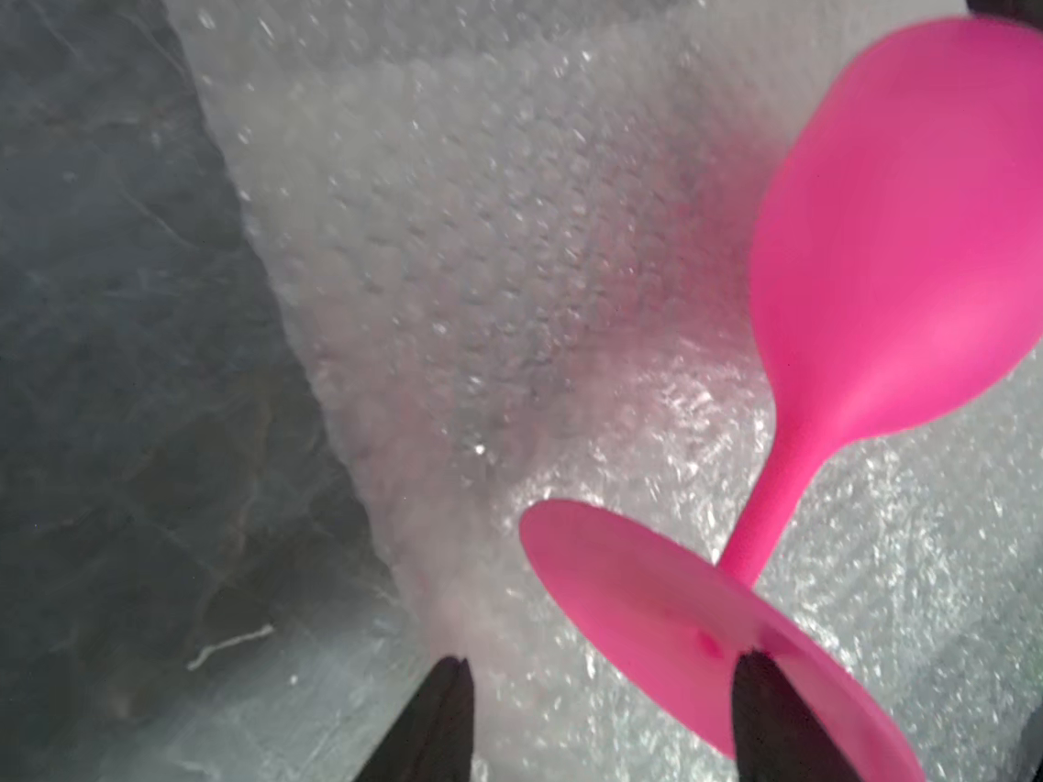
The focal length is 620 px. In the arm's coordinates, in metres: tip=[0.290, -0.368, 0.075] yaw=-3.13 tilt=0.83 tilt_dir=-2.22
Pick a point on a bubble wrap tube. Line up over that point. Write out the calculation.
Bubble wrap tube: pixel (524, 0)
Going straight down, the gripper lands at: (463, 596)
Gap right in the image ≈ 0.011 m
Gap up in the image ≈ 0.142 m
Image right, in the arm's axes = (cos(yaw), sin(yaw)) = (cos(-3.13), sin(-3.13)) = (-1.000, -0.012)
Image up, in the arm's axes = (-sin(yaw), cos(yaw)) = (0.012, -1.000)
Move = gap right × image right + gap up × image up = 0.011 × (-1.000, -0.012) + 0.142 × (0.012, -1.000) = (-0.009, -0.142) m
Target = tip + move = (0.290, -0.368) + (-0.009, -0.142) = (0.281, -0.510) m
Length of the move = √((-0.009)² + (-0.142)²) = 0.142 m
Already lined up (within 0.02 m)? 0.142 ≥ 0.02, so no
